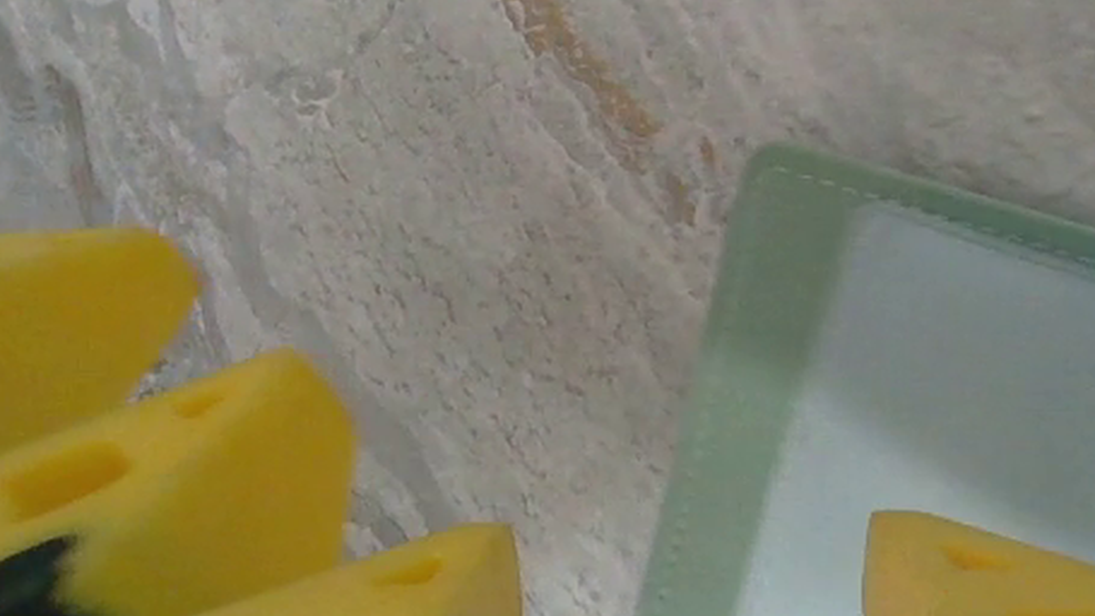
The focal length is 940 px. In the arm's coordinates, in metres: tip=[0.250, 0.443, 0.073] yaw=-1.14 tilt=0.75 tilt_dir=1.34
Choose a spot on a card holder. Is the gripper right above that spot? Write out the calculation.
Card holder: at (992, 374)
Where the gripper would land: (908, 443)
Error right in the image ~ 0.013 m
Error up in the image ~ 0.011 m
Image right, in the arm's axes = (cos(yaw), sin(yaw)) = (cos(-1.14), sin(-1.14)) = (0.418, -0.909)
Image up, in the arm's axes = (-sin(yaw), cos(yaw)) = (0.909, 0.418)
Move = error right * image right + error up * image up = 0.013 * (0.418, -0.909) + 0.011 * (0.909, 0.418) = (0.015, -0.007) m
New position = tip + move = (0.250, 0.443) + (0.015, -0.007) = (0.265, 0.436) m
Length of the move = sqrt(0.015**2 + (-0.007)**2) = 0.017 m
Lined up (within 0.02 m)? 0.017 < 0.02, so yes
